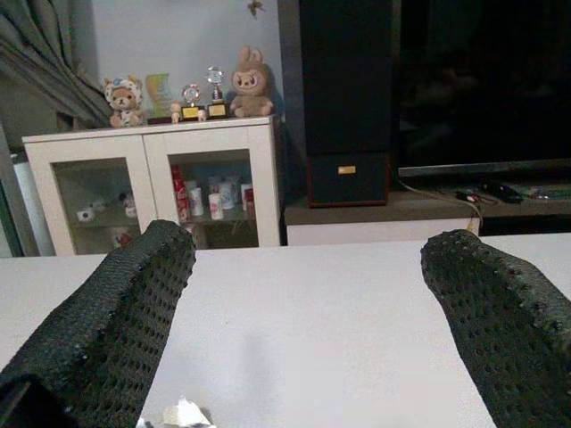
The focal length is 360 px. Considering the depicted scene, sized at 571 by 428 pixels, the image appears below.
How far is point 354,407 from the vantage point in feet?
0.727

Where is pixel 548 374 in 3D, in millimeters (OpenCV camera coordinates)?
(45, 28, 60)

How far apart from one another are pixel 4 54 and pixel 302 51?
1001mm

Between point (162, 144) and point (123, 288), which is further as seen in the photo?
point (162, 144)

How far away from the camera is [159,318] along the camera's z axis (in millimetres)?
81

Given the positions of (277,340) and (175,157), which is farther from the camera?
(175,157)

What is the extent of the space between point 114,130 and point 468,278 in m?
1.059

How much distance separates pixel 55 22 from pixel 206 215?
773 millimetres

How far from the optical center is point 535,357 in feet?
0.205

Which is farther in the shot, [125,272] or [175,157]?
[175,157]

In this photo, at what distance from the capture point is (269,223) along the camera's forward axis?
40.16 inches

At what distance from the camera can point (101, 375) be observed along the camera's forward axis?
60 millimetres

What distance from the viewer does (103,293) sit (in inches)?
2.58

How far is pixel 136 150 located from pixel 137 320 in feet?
3.327

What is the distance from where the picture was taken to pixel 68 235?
1.060m

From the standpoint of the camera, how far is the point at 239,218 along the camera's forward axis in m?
1.053

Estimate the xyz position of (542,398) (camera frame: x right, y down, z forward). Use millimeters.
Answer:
(45, 33, 62)

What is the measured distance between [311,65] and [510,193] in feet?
2.152

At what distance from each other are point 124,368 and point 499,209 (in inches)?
42.06

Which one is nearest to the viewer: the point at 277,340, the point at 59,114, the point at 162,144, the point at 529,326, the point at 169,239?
the point at 529,326

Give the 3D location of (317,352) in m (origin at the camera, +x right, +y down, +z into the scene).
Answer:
(0.025, 0.109, 0.274)

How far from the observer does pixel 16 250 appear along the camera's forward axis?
4.796 ft

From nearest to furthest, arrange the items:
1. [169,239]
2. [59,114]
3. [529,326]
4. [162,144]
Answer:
[529,326]
[169,239]
[162,144]
[59,114]
